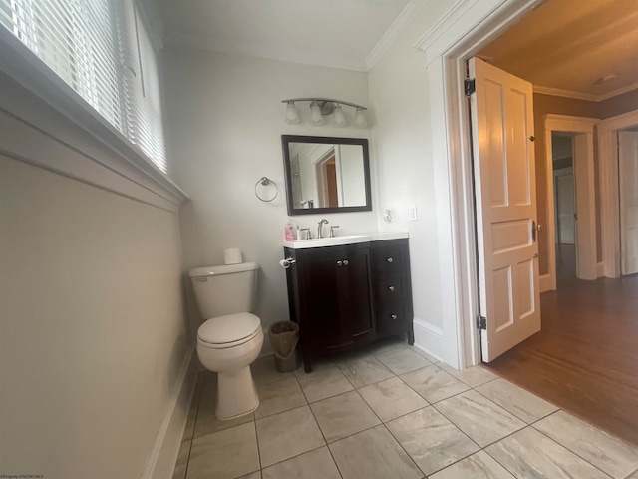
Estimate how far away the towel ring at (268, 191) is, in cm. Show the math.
Opposite edges: (266, 176), (266, 202)
True span ≈ 20.7 cm
Apparent span = 202 - 176 = 26 px
Focal length ≈ 250 px
Depth = focal length · true span / apparent span = 250 · 20.7 / 26 = 199.0 cm
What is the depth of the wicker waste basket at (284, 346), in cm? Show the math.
Opposite edges: (282, 320), (285, 373)
True span ≈ 36.2 cm
Apparent span = √((285 - 282)² + (373 - 320)²) = 53 px
Depth = focal length · true span / apparent span = 250 · 36.2 / 53 = 170.8 cm
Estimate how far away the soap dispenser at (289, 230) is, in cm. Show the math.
Opposite edges: (289, 220), (290, 241)
True span ≈ 16.8 cm
Apparent span = √((290 - 289)² + (241 - 220)²) = 21 px
Depth = focal length · true span / apparent span = 250 · 16.8 / 21 = 200.0 cm
